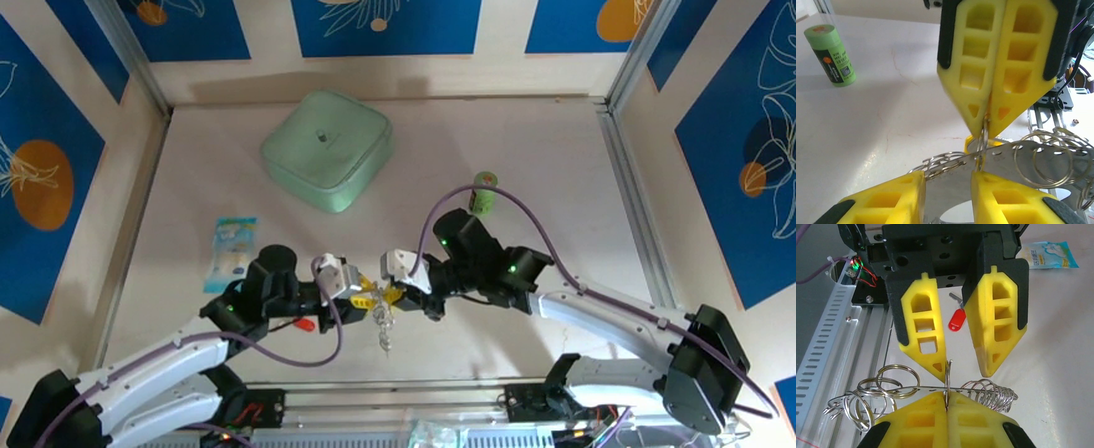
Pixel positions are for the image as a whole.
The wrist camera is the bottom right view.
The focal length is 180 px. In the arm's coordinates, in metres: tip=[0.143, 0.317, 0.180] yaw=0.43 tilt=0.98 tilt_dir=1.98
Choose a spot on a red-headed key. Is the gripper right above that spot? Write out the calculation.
Red-headed key: pixel (957, 319)
Spot straight below the gripper: (942, 424)
Gap right in the image ≈ 0.024 m
Gap up in the image ≈ 0.163 m
Image right, in the arm's axes = (cos(yaw), sin(yaw)) = (cos(0.43), sin(0.43)) = (0.909, 0.417)
Image up, in the arm's axes = (-sin(yaw), cos(yaw)) = (-0.417, 0.909)
Move = gap right × image right + gap up × image up = 0.024 × (0.909, 0.417) + 0.163 × (-0.417, 0.909) = (-0.046, 0.158) m
Goal = tip + move = (0.143, 0.317) + (-0.046, 0.158) = (0.097, 0.475) m
Distance to move = √((-0.046)² + 0.158²) = 0.165 m
Lined up (within 0.02 m)? 0.165 ≥ 0.02, so no
